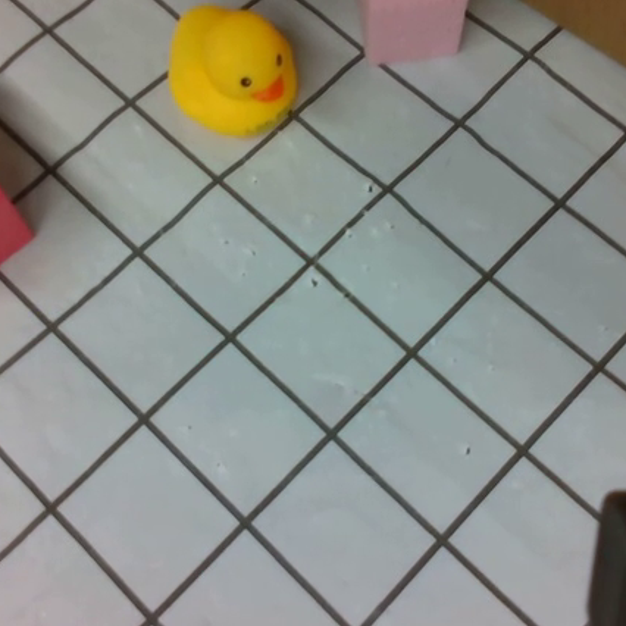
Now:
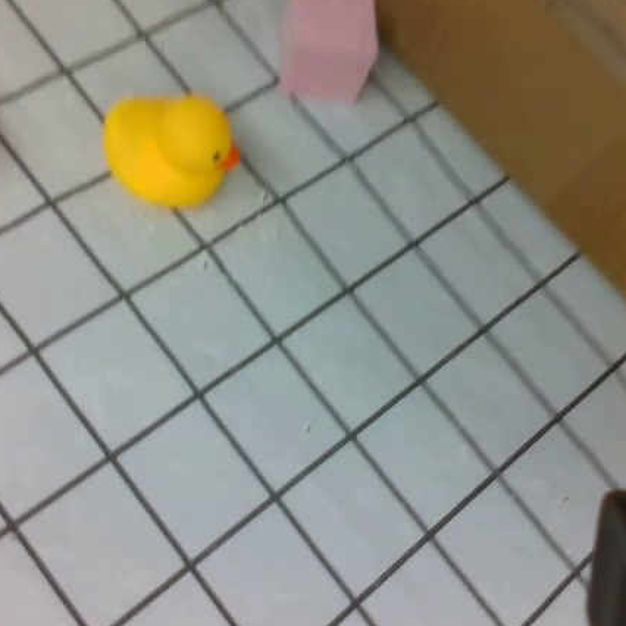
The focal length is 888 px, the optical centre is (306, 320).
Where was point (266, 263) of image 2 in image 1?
[384, 266]
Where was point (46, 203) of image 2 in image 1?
[133, 254]
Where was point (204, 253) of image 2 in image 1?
[311, 270]
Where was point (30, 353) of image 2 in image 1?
[140, 422]
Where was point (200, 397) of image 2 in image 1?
[334, 437]
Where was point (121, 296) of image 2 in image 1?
[226, 338]
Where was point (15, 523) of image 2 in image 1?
[154, 616]
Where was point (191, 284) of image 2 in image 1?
[302, 308]
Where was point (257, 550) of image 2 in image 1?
[432, 607]
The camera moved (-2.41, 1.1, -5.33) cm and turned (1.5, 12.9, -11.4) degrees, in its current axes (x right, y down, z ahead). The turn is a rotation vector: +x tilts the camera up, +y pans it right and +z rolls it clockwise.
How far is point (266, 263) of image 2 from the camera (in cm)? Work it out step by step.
In image 1: (384, 266)
Lens distortion: small
Without the rotation = (384, 266) rotated by (-1.5, -12.9, 11.4) degrees = (191, 286)
Parallax in x = 191 - 266 = -75 px
Pixels from centre = 191 - 306 = -115 px
Depth = (focal length * move right - pixels from centre * move ahead) / parallax = (888 * (-2.41) - (-115) * (-5.33)) / (-75) = (-2140.08 - 612.95) / (-75) = -2753.03 / (-75) = 36.7 cm
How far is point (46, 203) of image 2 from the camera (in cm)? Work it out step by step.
In image 1: (133, 254)
Lens distortion: small
Without the rotation = (133, 254) rotated by (-1.5, -12.9, 11.4) degrees = (-70, 217)
Parallax in x = -70 - 46 = -116 px
Pixels from centre = -70 - 306 = -376 px
Depth = (focal length * move right - pixels from centre * move ahead) / parallax = (888 * (-2.41) - (-376) * (-5.33)) / (-116) = (-2140.08 - 2004.08) / (-116) = -4144.16 / (-116) = 35.7 cm
